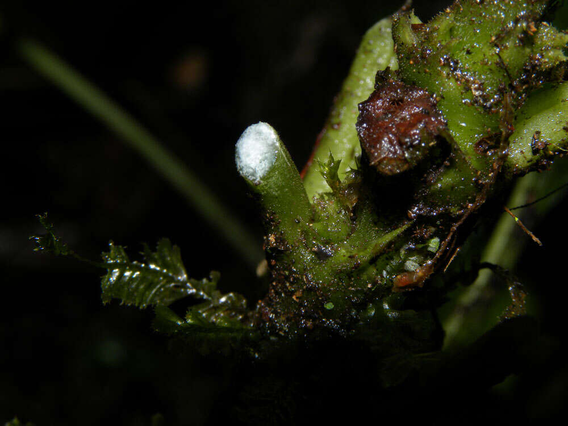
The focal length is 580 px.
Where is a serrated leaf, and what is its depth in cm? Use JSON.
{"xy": [152, 277], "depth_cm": 8.4}
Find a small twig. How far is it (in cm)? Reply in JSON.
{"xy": [523, 227], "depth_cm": 7.6}
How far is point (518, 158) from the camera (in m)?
0.071
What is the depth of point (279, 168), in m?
0.074
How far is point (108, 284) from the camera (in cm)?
8.1
